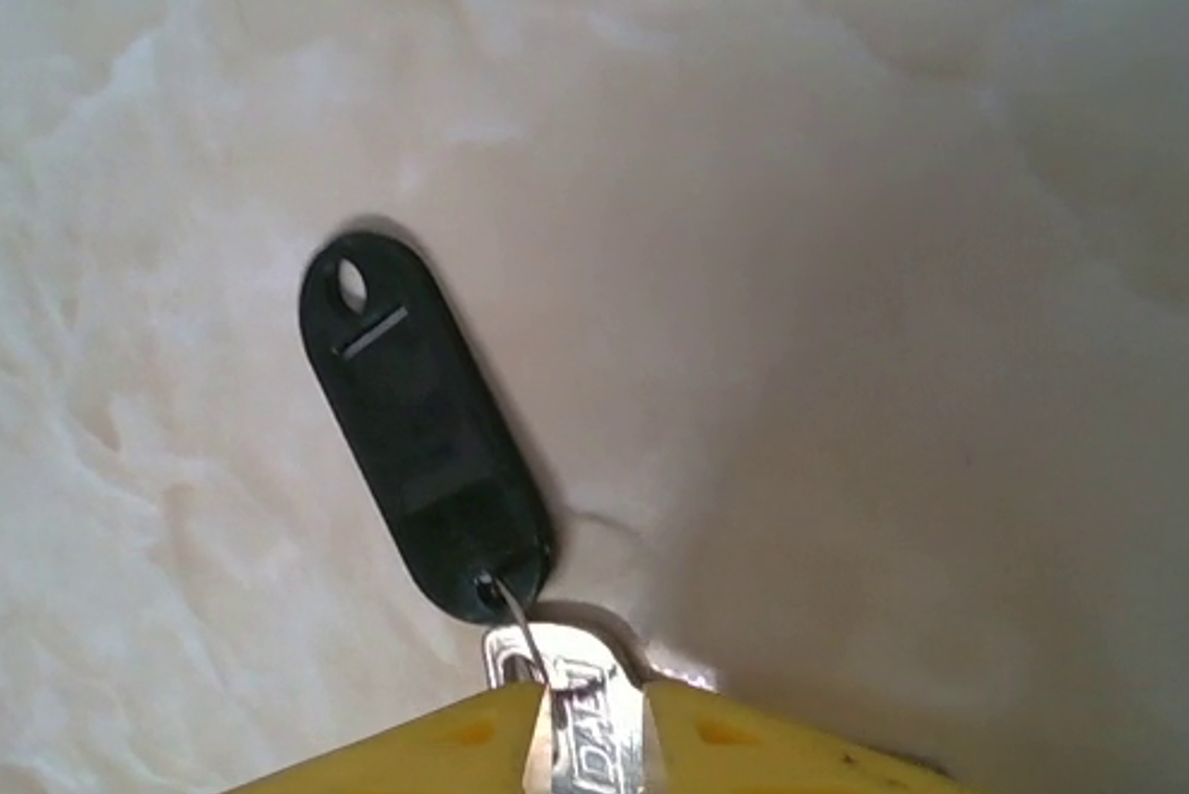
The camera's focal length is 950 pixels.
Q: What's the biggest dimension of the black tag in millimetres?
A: approximately 45 millimetres
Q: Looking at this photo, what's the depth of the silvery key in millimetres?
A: approximately 108 millimetres
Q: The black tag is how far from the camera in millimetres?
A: approximately 109 millimetres
